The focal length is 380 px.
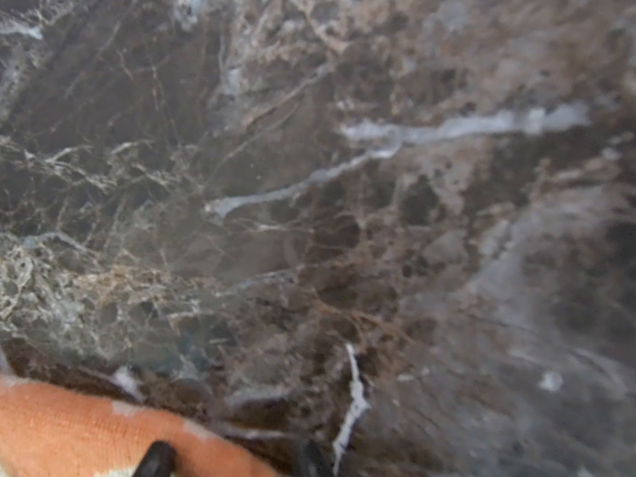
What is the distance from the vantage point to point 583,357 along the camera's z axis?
93mm

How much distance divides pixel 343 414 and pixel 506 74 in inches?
3.13

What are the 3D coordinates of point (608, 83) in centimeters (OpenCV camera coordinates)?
(5.4, -2.8, 9.0)

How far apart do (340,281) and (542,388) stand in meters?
0.046

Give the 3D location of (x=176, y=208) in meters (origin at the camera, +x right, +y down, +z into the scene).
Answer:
(-0.038, -0.007, 0.097)

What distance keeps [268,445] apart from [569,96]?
0.100m

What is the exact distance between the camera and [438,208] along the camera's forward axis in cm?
9.3

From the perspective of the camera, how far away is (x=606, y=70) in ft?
0.294

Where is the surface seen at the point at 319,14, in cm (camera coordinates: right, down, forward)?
(0.0, -4.9, 9.2)

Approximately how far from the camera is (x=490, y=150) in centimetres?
9.2

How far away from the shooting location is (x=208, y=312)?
0.098 meters

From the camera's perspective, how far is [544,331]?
0.093 m

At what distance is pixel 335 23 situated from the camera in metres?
0.092

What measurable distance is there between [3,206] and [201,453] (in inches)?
3.61

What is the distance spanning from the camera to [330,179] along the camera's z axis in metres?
0.094

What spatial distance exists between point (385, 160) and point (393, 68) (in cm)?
1.9

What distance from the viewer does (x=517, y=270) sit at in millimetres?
93

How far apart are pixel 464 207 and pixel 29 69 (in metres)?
0.123
